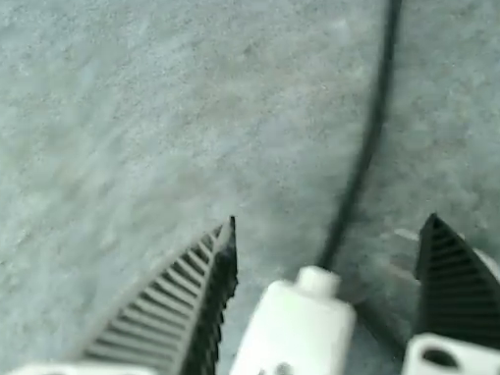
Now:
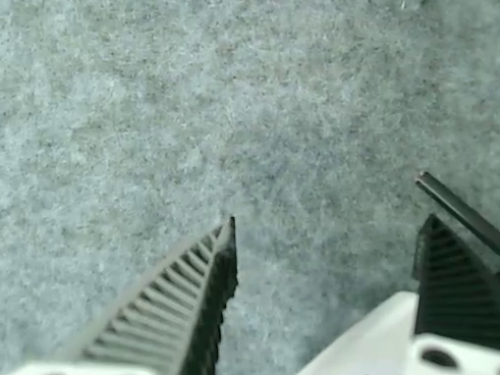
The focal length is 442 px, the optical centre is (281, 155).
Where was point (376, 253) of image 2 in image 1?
[273, 261]
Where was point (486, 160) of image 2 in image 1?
[337, 152]
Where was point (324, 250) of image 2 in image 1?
hidden
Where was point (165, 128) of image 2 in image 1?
[87, 217]
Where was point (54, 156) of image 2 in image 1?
[10, 270]
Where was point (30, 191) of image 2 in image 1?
out of view
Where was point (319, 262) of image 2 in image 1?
hidden
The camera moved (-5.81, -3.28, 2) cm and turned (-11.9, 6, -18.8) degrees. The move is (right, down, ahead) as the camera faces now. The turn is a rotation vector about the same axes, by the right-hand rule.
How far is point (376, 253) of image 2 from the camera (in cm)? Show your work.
In image 1: (273, 261)
Lens distortion: small
Without the rotation = (273, 261) rotated by (11.9, -6, 18.8) degrees = (209, 154)
Parallax in x = 209 - 376 = -167 px
Pixels from centre = 209 - 281 = -72 px
Depth = (focal length × move right - pixels from centre × move ahead) / parallax = (442 × (-5.81) - (-72) × 2) / (-167) = (-2568.02 - (-144)) / (-167) = -2424.02 / (-167) = 14.5 cm
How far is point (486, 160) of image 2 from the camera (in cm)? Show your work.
In image 1: (337, 152)
Lens distortion: small
Without the rotation = (337, 152) rotated by (11.9, -6, 18.8) degrees = (305, 72)
Parallax in x = 305 - 486 = -181 px
Pixels from centre = 305 - 281 = 24 px
Depth = (focal length × move right - pixels from centre × move ahead) / parallax = (442 × (-5.81) - 24 × 2) / (-181) = (-2568.02 - 48) / (-181) = -2616.02 / (-181) = 14.5 cm
